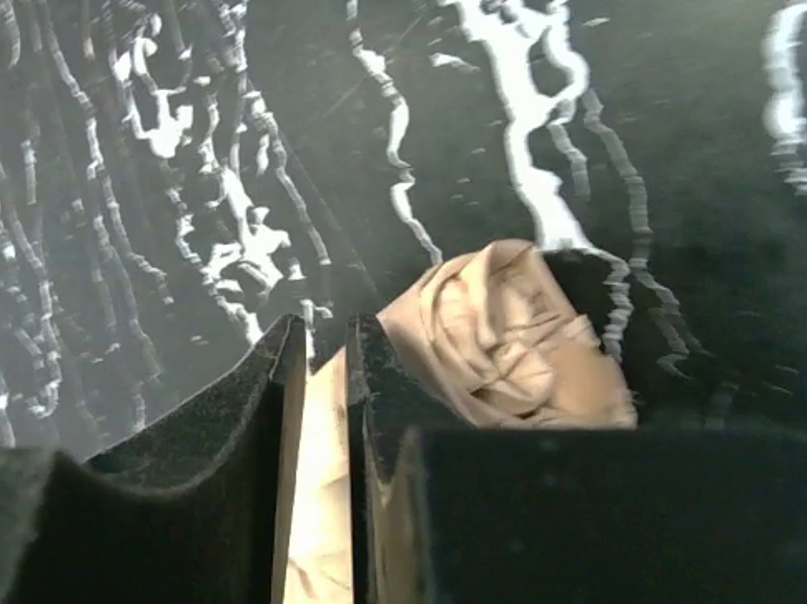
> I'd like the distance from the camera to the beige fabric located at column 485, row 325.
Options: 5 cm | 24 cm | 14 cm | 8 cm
14 cm
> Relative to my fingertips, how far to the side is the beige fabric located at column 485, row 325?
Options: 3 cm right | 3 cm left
3 cm right
